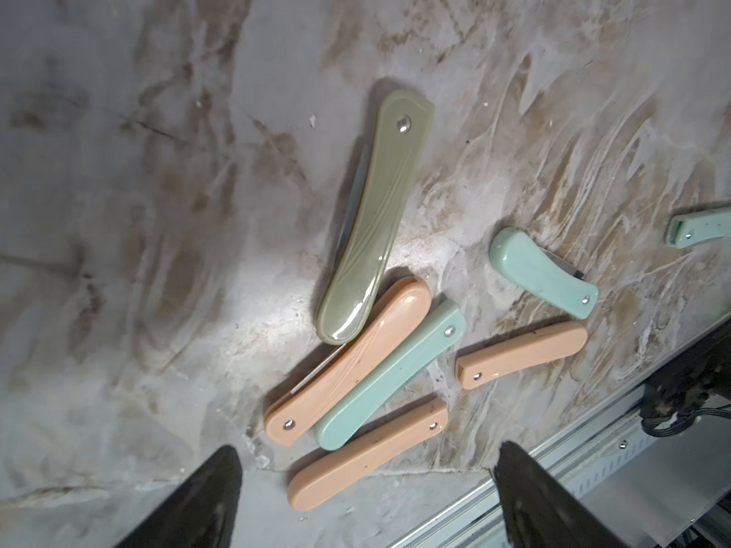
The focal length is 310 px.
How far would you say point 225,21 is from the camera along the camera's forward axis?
9.5cm

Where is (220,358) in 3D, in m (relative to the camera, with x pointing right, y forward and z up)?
(-0.061, 0.129, -0.033)

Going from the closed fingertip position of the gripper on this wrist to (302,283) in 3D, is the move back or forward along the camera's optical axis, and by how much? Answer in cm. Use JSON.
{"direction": "forward", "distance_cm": 3.8}

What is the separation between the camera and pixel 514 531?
0.08 m

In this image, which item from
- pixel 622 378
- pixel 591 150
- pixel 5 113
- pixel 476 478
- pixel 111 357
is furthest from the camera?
pixel 622 378

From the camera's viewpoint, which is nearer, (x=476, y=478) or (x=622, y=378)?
(x=476, y=478)

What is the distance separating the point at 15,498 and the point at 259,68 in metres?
0.18

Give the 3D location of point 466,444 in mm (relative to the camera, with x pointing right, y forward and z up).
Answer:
(71, 213, -113)

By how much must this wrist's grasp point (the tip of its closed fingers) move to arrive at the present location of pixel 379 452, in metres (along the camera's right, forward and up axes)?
(0.007, 0.077, -0.041)

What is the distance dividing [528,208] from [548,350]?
3.51 inches

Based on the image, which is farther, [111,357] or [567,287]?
[567,287]

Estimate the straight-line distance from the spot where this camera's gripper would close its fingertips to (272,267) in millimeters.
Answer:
74

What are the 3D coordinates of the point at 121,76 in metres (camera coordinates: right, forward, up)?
(-0.070, 0.091, 0.053)

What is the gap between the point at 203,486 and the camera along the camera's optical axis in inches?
2.95

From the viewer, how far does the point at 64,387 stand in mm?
112

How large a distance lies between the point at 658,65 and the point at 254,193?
208 millimetres

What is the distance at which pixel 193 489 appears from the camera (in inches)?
2.90

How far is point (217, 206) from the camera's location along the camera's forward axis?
4.33 inches

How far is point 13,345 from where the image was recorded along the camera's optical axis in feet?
0.34

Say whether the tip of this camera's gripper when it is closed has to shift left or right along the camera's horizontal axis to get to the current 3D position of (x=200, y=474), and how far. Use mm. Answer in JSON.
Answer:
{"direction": "left", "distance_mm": 45}

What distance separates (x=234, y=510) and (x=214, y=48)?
0.426 ft

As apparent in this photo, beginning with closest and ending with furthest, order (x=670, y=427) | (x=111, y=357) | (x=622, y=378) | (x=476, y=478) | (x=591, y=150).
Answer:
(x=111, y=357) < (x=591, y=150) < (x=476, y=478) < (x=622, y=378) < (x=670, y=427)

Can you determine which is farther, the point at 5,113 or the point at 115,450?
the point at 115,450

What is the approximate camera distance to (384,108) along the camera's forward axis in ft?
0.37

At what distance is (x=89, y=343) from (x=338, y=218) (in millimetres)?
99

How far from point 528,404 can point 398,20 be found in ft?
0.77

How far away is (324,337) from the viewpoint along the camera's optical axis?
5.22 inches
